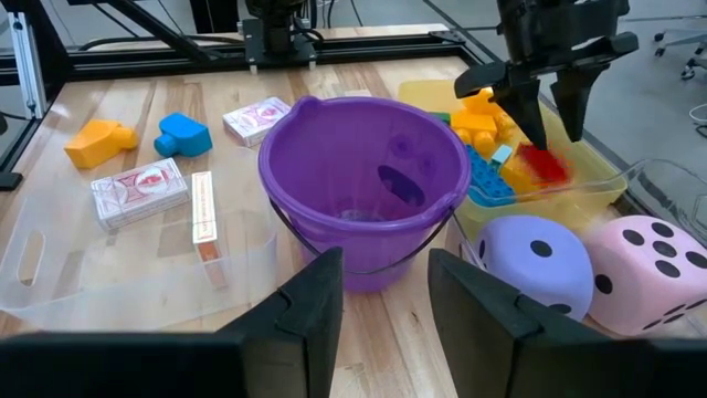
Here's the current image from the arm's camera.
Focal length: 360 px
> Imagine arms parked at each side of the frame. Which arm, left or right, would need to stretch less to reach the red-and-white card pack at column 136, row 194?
left
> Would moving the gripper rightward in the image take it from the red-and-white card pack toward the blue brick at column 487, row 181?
yes
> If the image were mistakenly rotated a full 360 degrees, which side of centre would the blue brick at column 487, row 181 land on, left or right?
right
